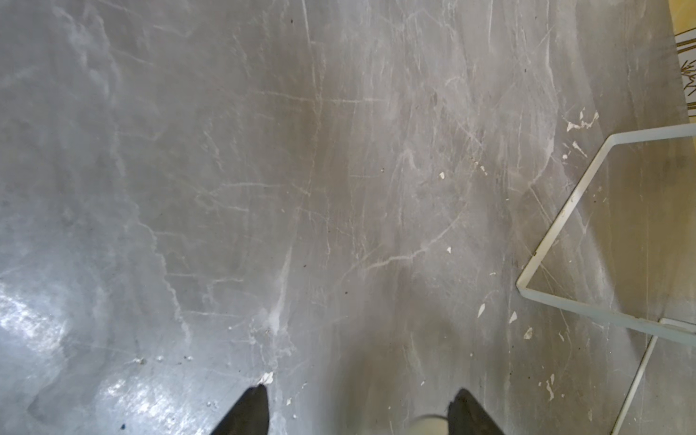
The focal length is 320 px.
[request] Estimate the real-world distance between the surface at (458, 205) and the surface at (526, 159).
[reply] approx. 8.7 centimeters
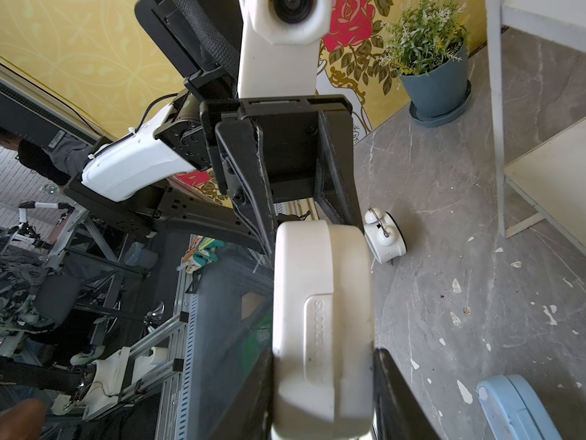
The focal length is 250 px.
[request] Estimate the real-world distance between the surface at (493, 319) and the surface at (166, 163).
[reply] approx. 49.9 centimeters
